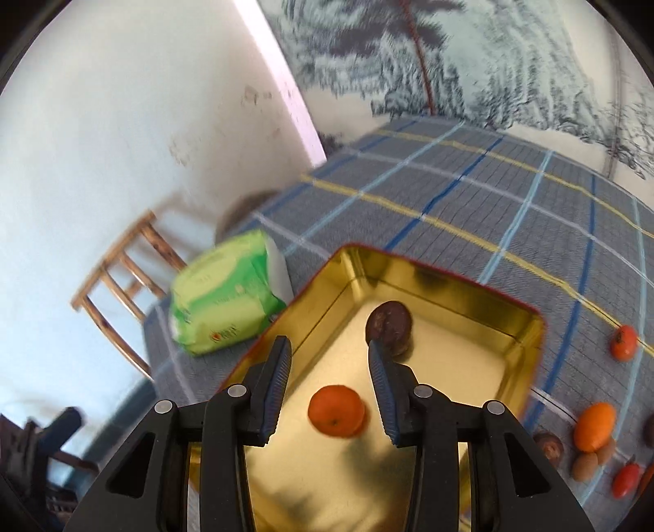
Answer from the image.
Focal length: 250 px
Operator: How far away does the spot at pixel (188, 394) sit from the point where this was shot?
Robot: Around 21.9 cm.
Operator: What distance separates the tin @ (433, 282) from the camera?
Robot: Around 17.9 cm.
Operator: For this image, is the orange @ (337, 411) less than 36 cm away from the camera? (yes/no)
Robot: Yes.
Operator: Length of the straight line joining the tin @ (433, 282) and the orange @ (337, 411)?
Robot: Around 11.6 cm.
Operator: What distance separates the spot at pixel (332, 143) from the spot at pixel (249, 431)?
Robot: Around 98.2 cm.
